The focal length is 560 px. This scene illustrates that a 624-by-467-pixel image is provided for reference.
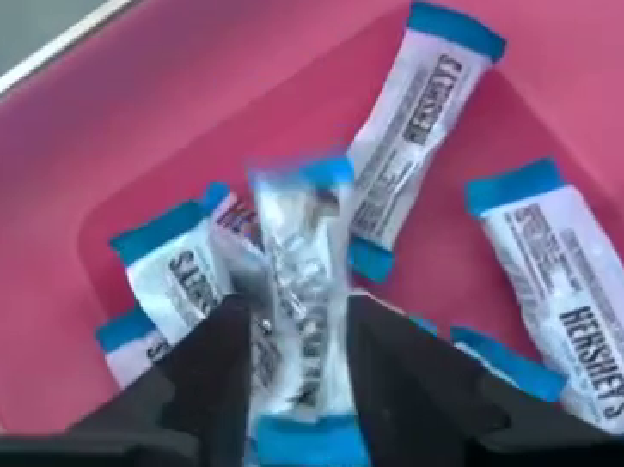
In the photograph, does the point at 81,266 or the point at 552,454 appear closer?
the point at 552,454

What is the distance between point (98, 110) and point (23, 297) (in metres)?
0.07

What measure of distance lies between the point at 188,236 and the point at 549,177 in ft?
0.37

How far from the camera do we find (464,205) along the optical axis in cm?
19.2

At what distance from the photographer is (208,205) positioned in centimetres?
19.7

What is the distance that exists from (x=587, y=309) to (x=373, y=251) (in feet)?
0.20

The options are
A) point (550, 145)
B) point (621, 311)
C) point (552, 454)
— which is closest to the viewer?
point (552, 454)

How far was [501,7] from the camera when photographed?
0.596 ft

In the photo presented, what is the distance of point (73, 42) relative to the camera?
21.4 centimetres

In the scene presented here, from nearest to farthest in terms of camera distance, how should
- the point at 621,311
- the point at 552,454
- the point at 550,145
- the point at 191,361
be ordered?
the point at 552,454 < the point at 191,361 < the point at 621,311 < the point at 550,145

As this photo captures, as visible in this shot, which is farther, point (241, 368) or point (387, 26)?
point (387, 26)

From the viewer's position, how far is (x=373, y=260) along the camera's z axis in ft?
0.60

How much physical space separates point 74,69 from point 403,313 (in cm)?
12.7

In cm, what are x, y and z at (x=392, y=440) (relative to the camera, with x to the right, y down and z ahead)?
(1.2, 3.0, 8.4)

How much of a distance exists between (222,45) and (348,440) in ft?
0.42

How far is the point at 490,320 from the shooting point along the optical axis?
18.4 centimetres

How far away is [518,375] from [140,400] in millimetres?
125

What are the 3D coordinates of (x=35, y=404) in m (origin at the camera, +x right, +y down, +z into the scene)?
(-0.080, 0.050, 0.154)

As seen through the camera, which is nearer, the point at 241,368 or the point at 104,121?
the point at 241,368

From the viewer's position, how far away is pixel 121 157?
0.20m

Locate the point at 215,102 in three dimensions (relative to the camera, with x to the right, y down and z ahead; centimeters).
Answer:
(-3.6, -4.9, 20.3)

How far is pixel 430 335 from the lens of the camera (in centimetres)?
8.8

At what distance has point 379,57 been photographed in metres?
0.20
